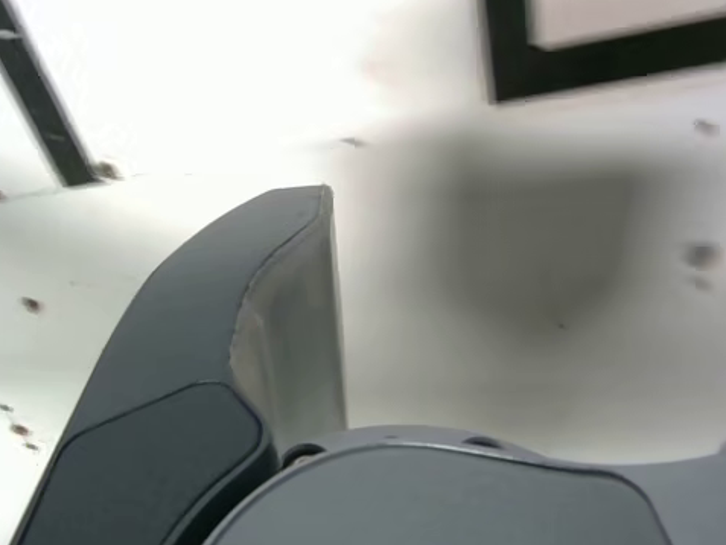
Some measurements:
### If I'm looking through this camera, how far away is the strip at pixel x=3, y=40? Round it.
about 22 cm

### The surface at x=84, y=309 or the surface at x=133, y=116, farther from camera?
the surface at x=84, y=309

### Which is at less depth: the surface at x=22, y=267 or the surface at x=124, y=125?
the surface at x=124, y=125

### what is distance of the surface at x=452, y=95 to the camera
Round it.
about 22 cm

### Depth of the surface at x=178, y=166 from the viewer? Round it.
about 25 cm

### Does the gap between the lens and the surface at x=203, y=149 exceed 54 cm?
no

### Distance from the strip at pixel x=3, y=40 to the surface at x=124, y=125? Round it.
about 6 cm

